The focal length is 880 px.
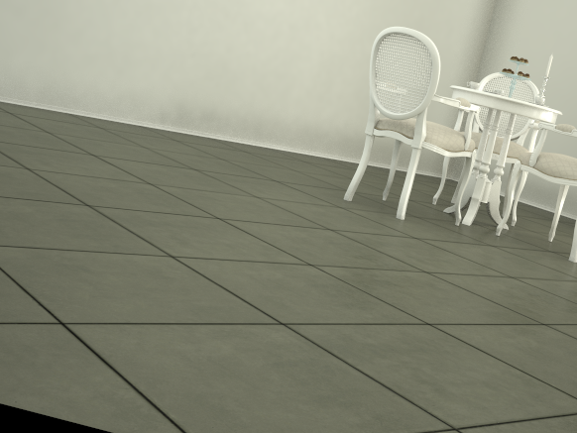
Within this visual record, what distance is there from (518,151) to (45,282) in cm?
435

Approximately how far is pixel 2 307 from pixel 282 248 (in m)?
1.50

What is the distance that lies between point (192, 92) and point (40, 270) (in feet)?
15.3

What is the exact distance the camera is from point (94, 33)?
6.22 m

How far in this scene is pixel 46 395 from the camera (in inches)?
62.3

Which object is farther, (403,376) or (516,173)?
(516,173)

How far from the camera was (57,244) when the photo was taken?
103 inches

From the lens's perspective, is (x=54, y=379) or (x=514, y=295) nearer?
(x=54, y=379)

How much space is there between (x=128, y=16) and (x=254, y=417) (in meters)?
5.11

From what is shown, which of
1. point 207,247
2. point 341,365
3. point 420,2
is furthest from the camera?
point 420,2

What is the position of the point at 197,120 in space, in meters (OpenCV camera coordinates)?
(-0.72, -0.76, 6.94)

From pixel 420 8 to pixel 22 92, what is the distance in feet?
12.6

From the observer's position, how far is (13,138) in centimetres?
445

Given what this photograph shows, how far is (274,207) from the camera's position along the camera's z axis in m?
4.27

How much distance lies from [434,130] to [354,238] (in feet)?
4.37

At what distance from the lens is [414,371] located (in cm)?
222

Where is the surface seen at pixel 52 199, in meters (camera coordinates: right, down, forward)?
(-0.85, -0.06, 3.21)

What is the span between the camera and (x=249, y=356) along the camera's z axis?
204 cm

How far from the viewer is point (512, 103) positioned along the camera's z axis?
522 cm

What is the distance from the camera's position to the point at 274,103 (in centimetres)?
734

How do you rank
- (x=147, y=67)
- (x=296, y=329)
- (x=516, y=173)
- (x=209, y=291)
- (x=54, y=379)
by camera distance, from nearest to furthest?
1. (x=54, y=379)
2. (x=296, y=329)
3. (x=209, y=291)
4. (x=516, y=173)
5. (x=147, y=67)

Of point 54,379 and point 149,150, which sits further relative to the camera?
point 149,150

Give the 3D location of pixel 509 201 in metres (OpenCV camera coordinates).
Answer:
(1.33, -0.09, 5.24)
